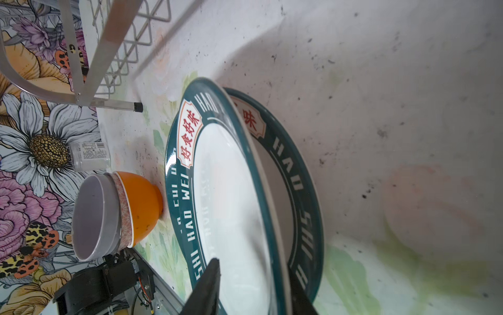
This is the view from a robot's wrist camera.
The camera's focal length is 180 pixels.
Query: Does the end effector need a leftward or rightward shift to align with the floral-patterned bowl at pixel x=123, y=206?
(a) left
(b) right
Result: a
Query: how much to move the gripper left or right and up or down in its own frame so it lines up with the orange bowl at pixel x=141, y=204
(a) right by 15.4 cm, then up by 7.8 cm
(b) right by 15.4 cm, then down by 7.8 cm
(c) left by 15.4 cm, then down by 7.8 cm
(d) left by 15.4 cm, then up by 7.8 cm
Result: c
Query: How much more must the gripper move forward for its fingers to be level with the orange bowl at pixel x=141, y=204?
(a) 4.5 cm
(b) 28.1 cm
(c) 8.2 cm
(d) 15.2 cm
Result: d
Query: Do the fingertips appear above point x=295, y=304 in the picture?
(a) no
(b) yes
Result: b
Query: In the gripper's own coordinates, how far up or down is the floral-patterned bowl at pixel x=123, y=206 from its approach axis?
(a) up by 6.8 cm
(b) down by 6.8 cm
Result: b
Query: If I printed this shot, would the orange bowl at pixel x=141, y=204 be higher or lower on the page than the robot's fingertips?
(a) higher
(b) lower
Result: a
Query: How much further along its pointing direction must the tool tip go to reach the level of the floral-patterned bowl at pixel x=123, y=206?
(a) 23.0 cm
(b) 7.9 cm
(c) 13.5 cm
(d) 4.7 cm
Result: c
